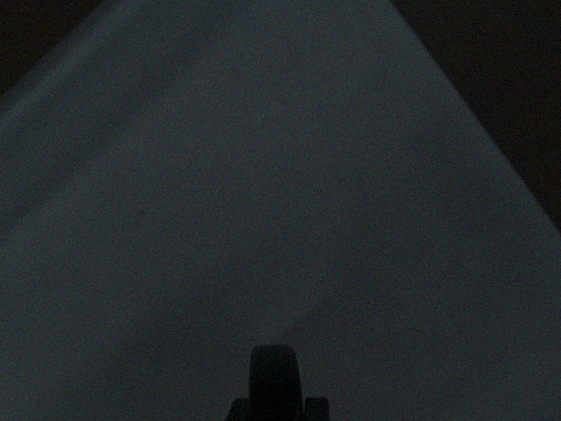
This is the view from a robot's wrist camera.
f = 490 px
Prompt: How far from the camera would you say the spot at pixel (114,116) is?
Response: Roughly 220 millimeters

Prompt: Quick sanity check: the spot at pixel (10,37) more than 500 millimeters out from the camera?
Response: No

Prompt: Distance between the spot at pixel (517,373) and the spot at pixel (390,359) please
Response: Roughly 66 millimeters

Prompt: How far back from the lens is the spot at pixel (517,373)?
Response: Roughly 234 millimeters

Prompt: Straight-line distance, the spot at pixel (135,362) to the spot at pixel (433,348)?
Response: Roughly 146 millimeters

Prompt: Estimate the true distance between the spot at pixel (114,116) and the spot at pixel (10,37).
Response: Roughly 53 millimeters

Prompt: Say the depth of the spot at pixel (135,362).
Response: Roughly 236 millimeters

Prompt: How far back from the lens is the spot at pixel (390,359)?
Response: Roughly 234 millimeters

